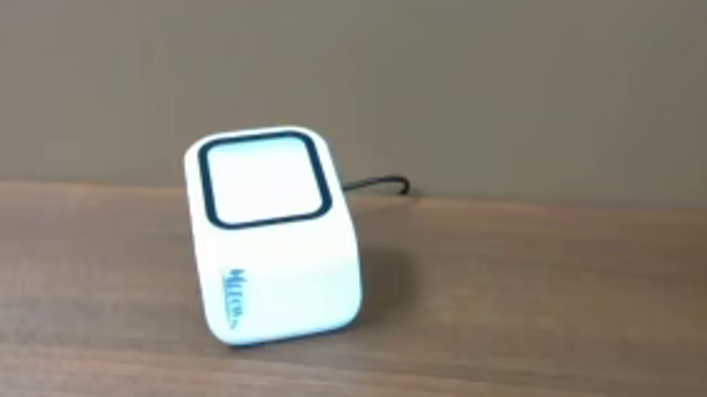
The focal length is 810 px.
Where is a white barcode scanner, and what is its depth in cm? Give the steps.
Position in the image: (271, 223)
Edges: (196, 244), (349, 222)
Size in pixels = sqrt((349 - 196)^2 + (244 - 222)^2) = 155 px
Actual size: about 8.6 cm
Distance from the camera = focal length * actual size / size in pixels = 810 * 8.6 / 155 = 44.9 cm
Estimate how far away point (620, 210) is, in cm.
60.9
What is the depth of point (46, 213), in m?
0.634
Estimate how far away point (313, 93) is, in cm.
62.4
